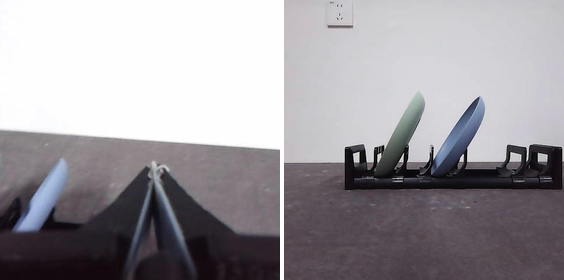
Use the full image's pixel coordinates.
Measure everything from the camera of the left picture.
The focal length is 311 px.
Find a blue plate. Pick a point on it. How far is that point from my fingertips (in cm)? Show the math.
Where the fingertips would meet: at (159, 187), depth ~ 12.3 cm
Blue plate: at (44, 198), depth ~ 42.7 cm
Ahead = object depth - fingertip depth = 42.7 - 12.3 = 30.4 cm
Right of the fingertips ~ -15.4 cm
Down from the fingertips ~ 8.7 cm
Distance = sqrt(ahead**2 + right**2 + down**2) = sqrt(30.4**2 + (-15.4)**2 + 8.7**2) = 35.2 cm
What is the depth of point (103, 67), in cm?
77.3
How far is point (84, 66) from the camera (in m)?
0.774
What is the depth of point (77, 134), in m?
0.871
